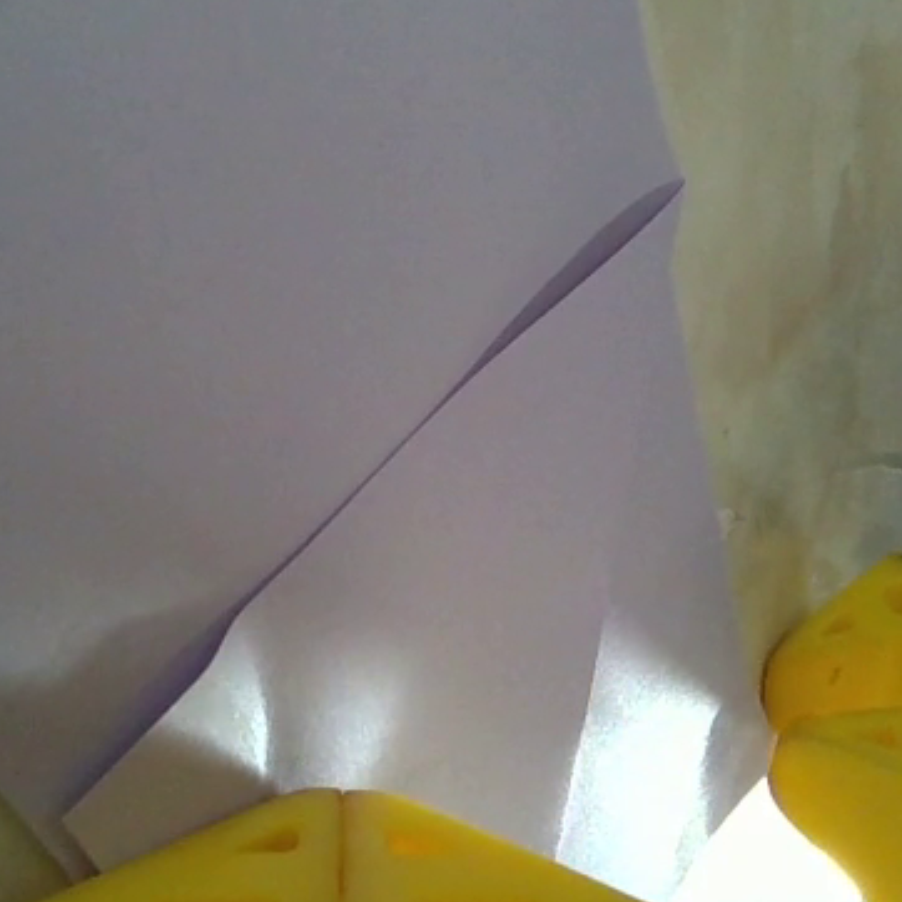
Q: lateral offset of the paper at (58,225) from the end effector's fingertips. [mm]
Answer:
Probably 19 mm to the left.
